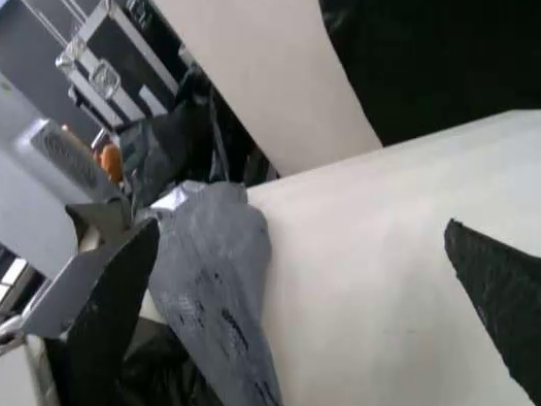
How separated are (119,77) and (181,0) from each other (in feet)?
1.79

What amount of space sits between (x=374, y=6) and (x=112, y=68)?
969 millimetres

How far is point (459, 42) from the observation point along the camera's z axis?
34.2 cm

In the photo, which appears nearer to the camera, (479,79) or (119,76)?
(479,79)

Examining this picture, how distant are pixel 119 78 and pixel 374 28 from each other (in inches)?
37.83

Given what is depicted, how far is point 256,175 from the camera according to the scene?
907 mm

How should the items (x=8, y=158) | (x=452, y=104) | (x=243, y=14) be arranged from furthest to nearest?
(x=8, y=158) > (x=243, y=14) > (x=452, y=104)

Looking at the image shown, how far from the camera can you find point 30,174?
142.0 centimetres

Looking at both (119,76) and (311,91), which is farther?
(119,76)

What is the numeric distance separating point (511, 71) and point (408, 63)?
0.10m

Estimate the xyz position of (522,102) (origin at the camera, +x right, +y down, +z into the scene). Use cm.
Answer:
(25.2, -7.5, 34.0)

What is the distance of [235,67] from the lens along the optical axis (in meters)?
0.71

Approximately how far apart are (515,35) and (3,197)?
1.77 metres

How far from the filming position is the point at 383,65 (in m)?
0.41

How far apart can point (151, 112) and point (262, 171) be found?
0.50 meters

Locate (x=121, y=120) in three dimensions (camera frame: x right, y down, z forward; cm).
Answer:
(-50.8, -20.9, 112.5)

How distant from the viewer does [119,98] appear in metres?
1.11

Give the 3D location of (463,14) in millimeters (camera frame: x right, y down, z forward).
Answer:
(182, -133, 324)

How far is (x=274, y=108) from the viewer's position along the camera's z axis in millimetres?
725

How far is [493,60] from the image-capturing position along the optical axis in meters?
0.33

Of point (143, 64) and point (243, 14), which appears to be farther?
point (143, 64)

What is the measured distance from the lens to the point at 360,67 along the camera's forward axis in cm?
43.3

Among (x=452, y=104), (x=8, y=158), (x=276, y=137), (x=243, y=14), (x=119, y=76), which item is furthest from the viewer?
(x=8, y=158)
